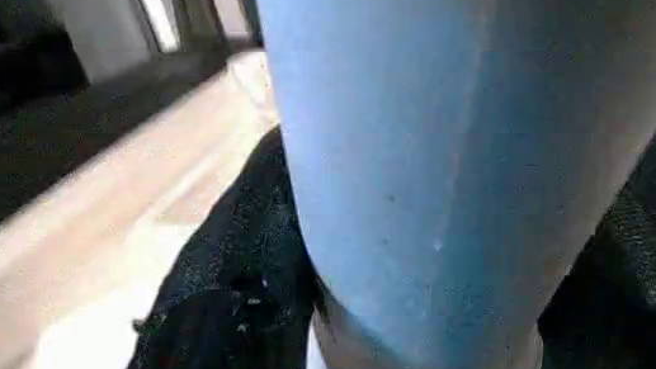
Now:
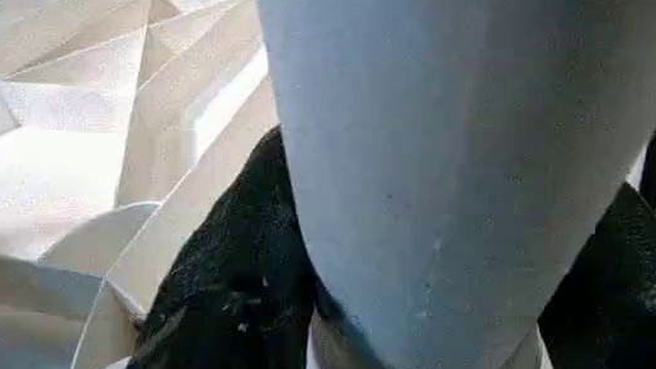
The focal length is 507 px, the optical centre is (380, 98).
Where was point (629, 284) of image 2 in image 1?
on the gripper
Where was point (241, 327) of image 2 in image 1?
on the gripper
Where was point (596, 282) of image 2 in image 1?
on the gripper
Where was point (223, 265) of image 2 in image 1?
on the gripper
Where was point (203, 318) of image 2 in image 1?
on the gripper
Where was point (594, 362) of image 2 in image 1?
on the gripper
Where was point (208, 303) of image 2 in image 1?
on the gripper
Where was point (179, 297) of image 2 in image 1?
on the gripper
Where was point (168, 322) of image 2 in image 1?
on the gripper
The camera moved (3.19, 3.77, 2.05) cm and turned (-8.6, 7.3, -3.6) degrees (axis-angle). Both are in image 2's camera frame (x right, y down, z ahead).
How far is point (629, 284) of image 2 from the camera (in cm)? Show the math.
Match in image 1: it moves with the camera, so can't triangulate
Depth by eye ≈ 7.3 cm
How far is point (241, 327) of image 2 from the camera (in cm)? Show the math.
Match in image 1: it moves with the camera, so can't triangulate
Depth by eye ≈ 6.6 cm
